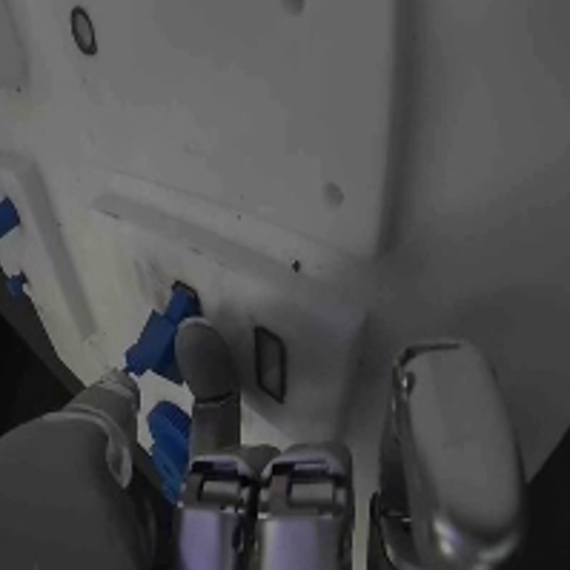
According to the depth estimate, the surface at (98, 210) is 0.144 meters from the camera.
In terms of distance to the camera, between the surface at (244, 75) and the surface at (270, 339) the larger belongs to the surface at (270, 339).
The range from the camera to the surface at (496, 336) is 0.081 meters.
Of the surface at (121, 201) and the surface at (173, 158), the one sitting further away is the surface at (121, 201).
